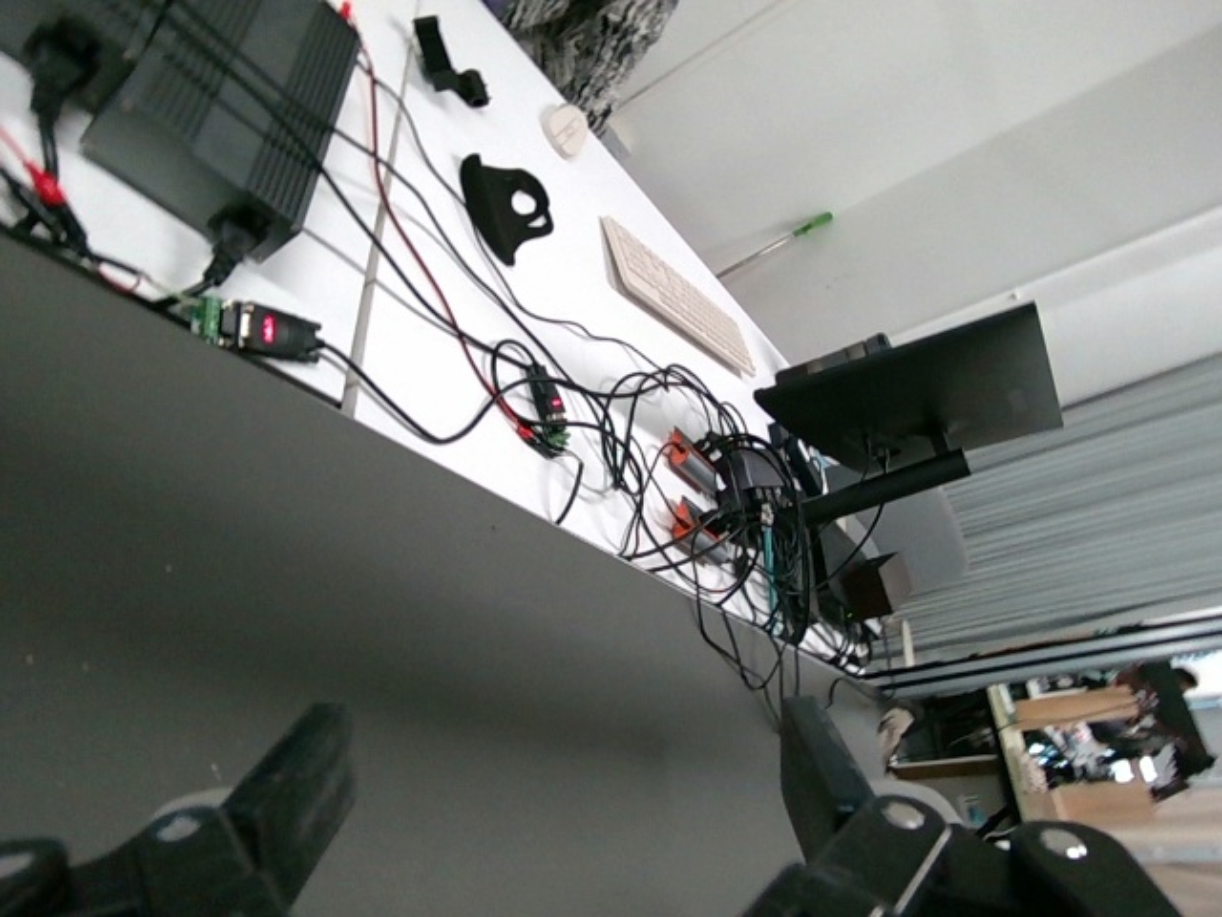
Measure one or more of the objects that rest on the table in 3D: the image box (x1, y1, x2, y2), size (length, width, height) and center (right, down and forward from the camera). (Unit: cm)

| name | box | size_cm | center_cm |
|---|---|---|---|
| black plastic part | [221, 302, 321, 361] | [6.9, 3.3, 1.6] | [-23.6, -8.5, 51.2] |

